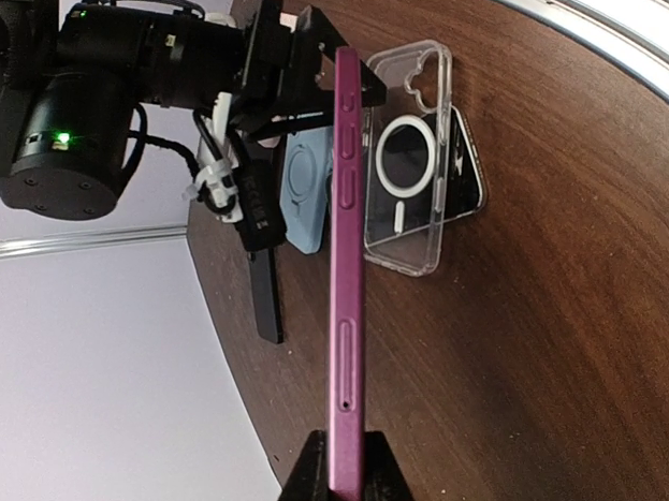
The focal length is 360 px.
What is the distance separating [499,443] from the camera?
0.196 meters

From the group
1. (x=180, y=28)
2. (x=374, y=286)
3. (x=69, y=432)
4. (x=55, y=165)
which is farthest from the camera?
(x=69, y=432)

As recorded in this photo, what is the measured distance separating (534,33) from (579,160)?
7.6 centimetres

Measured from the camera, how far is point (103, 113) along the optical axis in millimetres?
129

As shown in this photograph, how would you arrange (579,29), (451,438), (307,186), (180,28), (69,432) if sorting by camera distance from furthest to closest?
1. (69,432)
2. (307,186)
3. (451,438)
4. (180,28)
5. (579,29)

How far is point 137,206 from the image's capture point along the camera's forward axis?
819mm

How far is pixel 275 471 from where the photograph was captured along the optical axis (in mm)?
552

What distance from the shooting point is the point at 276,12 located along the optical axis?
6.58 inches

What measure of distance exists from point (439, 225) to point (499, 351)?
8.6cm

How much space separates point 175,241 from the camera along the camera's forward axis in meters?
0.907

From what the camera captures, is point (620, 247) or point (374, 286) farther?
point (374, 286)

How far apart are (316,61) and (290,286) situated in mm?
274

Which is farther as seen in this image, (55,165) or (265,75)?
(265,75)

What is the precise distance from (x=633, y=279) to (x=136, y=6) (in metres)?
0.756

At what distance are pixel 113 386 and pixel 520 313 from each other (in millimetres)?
717

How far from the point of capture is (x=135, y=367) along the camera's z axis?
637mm

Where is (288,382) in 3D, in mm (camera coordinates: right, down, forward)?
(-61, 172, 447)

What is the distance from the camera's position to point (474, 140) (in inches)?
7.85

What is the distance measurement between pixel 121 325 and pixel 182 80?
2.271 feet

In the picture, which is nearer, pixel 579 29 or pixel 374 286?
pixel 579 29

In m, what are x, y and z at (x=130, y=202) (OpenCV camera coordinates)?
(-0.509, -0.123, 0.801)

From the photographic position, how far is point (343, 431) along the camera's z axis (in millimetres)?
67

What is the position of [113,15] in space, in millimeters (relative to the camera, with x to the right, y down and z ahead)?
(-117, -125, 140)
